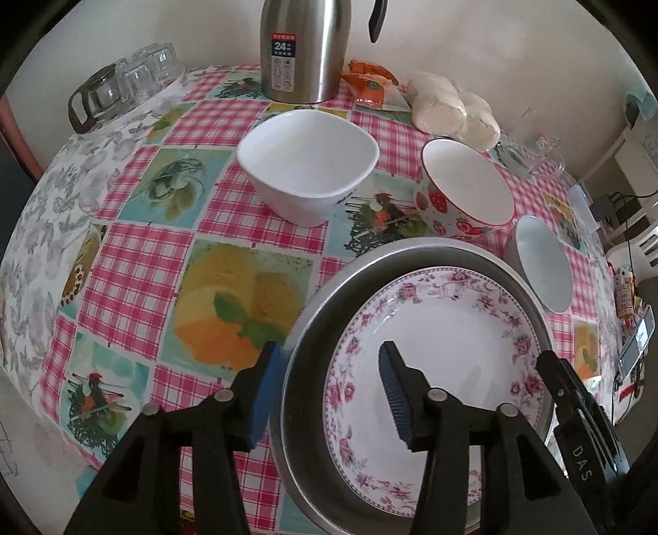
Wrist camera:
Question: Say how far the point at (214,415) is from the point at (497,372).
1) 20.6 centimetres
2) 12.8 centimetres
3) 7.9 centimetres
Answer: 1

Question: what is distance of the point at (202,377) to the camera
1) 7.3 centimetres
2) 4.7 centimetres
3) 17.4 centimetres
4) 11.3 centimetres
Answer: 3

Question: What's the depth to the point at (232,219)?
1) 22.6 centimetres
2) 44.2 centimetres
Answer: 1

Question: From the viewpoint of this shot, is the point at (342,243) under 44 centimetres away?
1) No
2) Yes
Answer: 2

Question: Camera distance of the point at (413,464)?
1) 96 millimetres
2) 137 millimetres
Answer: 2

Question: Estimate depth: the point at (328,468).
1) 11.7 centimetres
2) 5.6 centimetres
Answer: 1

